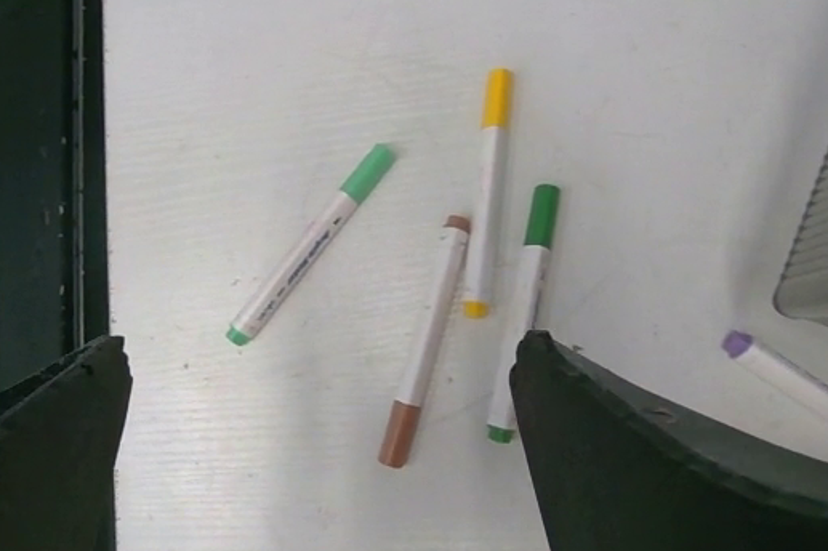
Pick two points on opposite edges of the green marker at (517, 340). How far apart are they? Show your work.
True size ≈ 12.3 cm
Edge pixels: (497, 442), (548, 185)
Size in pixels = √((548 − 497)² + (442 − 185)²) = 262 px
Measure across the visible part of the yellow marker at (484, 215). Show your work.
True size ≈ 12.3 cm
Edge pixels: (475, 318), (498, 69)
Size in pixels = √((498 − 475)² + (318 − 69)²) = 250 px
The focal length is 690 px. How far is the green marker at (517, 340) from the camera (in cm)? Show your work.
Distance from the camera = focal length × true size / size in pixels = 690 × 12.3 / 262 = 32.4 cm
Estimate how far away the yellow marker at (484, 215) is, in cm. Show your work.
Distance from the camera = focal length × true size / size in pixels = 690 × 12.3 / 250 = 33.9 cm
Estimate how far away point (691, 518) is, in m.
0.077
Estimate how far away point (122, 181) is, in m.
0.375
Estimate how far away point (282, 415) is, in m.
0.343
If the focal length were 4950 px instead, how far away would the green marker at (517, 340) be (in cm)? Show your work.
Distance from the camera = focal length × true size / size in pixels = 4950 × 12.3 / 262 = 232.4 cm
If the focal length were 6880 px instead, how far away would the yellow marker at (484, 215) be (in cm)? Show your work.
Distance from the camera = focal length × true size / size in pixels = 6880 × 12.3 / 250 = 338.5 cm
